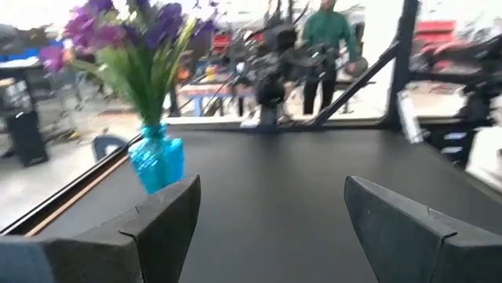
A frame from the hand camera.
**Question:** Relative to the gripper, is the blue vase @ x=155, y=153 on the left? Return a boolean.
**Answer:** True

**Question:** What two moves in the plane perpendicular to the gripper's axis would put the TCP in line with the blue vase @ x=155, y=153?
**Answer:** Aligning the claw with the blue vase @ x=155, y=153 in the end effector's frame takes 169 mm left and 101 mm down.

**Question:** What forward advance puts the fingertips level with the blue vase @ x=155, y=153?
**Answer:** The blue vase @ x=155, y=153 lies ahead of the gripper tips, along the gripper axis, by 286 mm.

